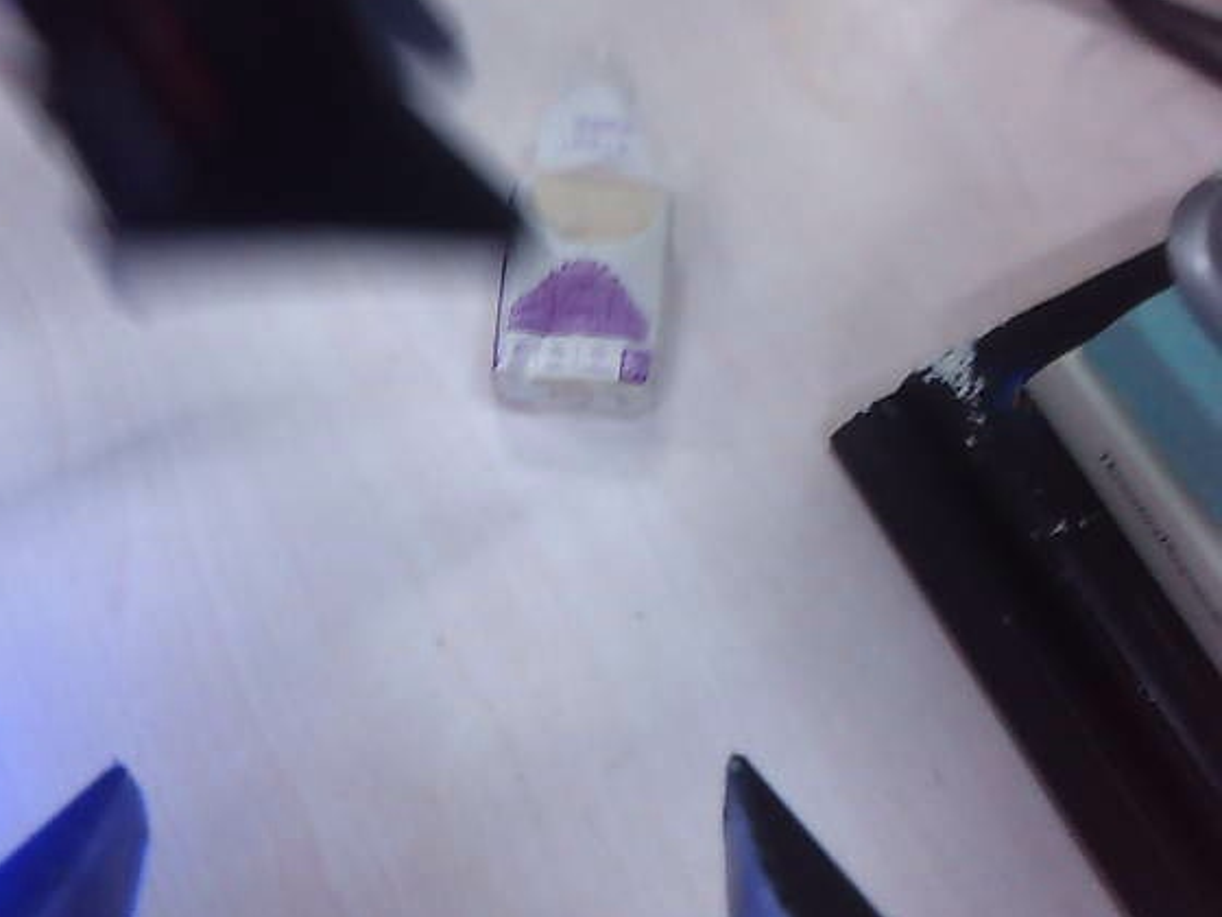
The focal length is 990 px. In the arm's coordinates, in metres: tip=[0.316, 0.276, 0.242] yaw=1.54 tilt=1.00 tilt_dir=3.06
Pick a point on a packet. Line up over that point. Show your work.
Packet: at (583, 295)
Spot straight below the gripper: (455, 847)
Error right in the picture ≈ 0.032 m
Error up in the picture ≈ 0.159 m
Picture right, in the arm's axes = (cos(yaw), sin(yaw)) = (cos(1.54), sin(1.54)) = (0.031, 1.000)
Picture up, in the arm's axes = (-sin(yaw), cos(yaw)) = (-1.000, 0.031)
Move = error right · picture right + error up · picture up = 0.032 · (0.031, 1.000) + 0.159 · (-1.000, 0.031) = (-0.158, 0.037) m
New position = tip + move = (0.316, 0.276) + (-0.158, 0.037) = (0.158, 0.313) m
Distance to move = √((-0.158)² + 0.037²) = 0.162 m
Lined up already (within 0.02 m)? 0.162 ≥ 0.02, so no
